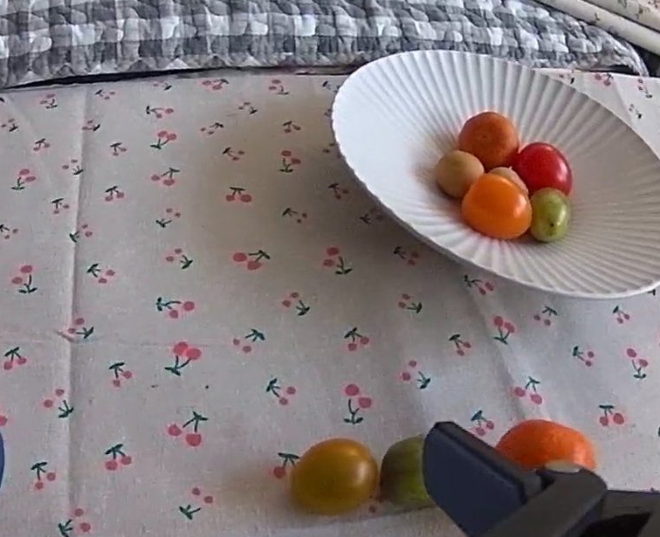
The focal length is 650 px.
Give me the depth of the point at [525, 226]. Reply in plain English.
332 millimetres or so.

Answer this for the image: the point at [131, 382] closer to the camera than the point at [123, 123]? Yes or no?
Yes

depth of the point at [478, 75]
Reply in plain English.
Maybe 417 millimetres.

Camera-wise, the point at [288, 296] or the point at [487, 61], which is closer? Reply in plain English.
It's the point at [288, 296].

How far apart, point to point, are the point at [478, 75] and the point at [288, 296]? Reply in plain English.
approx 216 millimetres

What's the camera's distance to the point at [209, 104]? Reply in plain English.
Around 408 millimetres.

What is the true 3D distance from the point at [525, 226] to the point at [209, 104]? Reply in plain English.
Approximately 213 millimetres.

